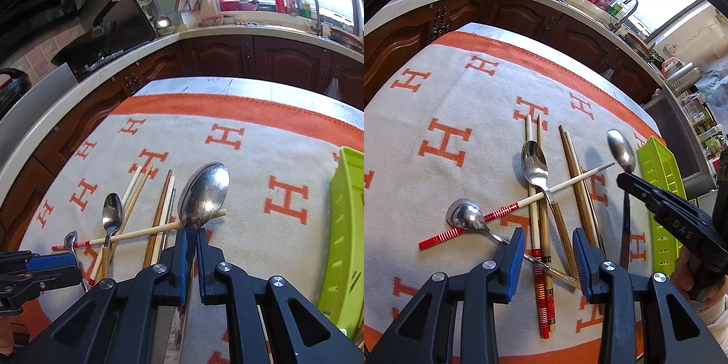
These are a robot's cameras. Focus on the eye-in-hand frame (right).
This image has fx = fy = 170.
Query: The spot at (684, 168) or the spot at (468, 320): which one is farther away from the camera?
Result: spot at (684, 168)
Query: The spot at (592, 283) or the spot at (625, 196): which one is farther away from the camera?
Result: spot at (625, 196)
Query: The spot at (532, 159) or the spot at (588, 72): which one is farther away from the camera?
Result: spot at (588, 72)
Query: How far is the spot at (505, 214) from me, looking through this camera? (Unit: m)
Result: 0.143
